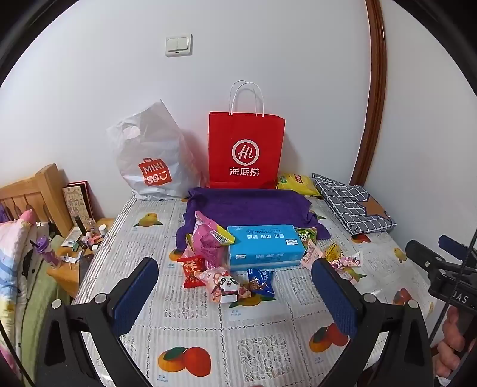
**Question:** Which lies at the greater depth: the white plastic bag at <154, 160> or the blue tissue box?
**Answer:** The white plastic bag

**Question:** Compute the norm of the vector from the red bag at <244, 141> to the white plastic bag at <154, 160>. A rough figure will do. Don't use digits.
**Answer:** Twenty-seven centimetres

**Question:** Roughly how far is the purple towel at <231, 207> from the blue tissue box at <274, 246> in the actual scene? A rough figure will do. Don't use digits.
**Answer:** Twenty-four centimetres

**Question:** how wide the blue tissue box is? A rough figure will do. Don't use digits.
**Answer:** Nine centimetres

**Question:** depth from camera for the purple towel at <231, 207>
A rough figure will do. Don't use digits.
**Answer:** Fifty-six centimetres

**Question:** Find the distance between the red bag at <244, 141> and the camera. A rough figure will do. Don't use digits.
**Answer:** Fifty-three centimetres

